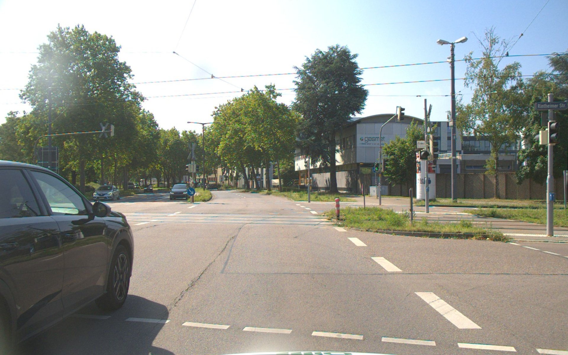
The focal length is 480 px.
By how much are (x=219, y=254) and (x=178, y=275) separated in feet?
6.84

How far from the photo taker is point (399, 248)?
10.7m

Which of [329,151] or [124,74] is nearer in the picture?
[124,74]

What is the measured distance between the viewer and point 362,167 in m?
61.5

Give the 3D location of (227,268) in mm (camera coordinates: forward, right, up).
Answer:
(8369, -1069, -1562)

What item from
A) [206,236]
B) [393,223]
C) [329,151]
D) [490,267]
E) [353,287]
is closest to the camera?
[353,287]

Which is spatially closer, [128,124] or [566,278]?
[566,278]

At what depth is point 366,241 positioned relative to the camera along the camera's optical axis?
38.8ft

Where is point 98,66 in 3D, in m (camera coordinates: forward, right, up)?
(52.54, -20.98, 11.37)

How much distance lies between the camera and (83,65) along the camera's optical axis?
2259 inches

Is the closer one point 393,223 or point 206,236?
point 206,236

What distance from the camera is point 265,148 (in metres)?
69.0

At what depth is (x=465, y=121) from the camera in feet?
130

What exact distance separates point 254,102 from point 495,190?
29.9 m

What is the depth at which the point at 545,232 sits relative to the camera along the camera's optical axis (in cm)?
1370

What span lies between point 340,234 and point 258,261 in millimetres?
4711

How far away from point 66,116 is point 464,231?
44164 millimetres

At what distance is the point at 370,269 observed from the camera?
8378 millimetres

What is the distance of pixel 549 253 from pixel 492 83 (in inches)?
1346

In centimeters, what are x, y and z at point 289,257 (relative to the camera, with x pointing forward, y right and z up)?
(947, 2, -157)

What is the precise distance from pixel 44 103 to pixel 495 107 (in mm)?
45595

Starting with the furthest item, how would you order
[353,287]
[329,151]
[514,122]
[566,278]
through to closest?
1. [329,151]
2. [514,122]
3. [566,278]
4. [353,287]

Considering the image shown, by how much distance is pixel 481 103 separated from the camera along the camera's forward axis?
41.5m
